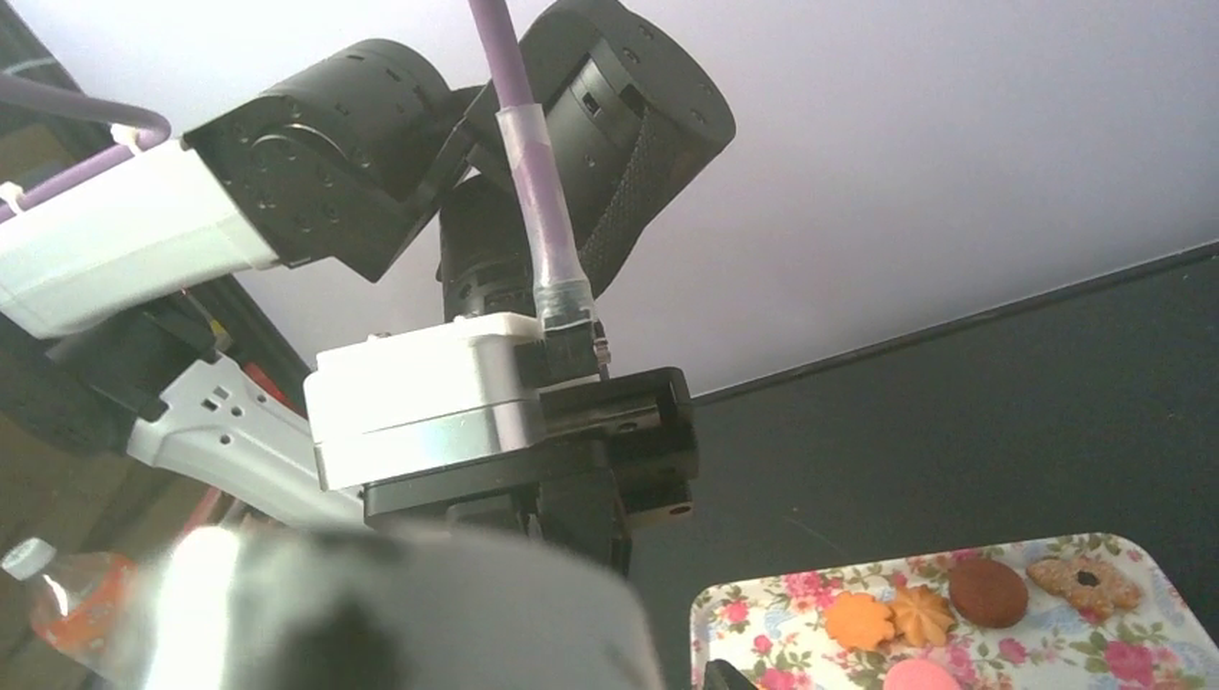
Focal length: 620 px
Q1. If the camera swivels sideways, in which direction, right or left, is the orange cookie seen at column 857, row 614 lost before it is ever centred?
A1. left

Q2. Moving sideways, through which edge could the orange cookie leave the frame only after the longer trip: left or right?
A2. left

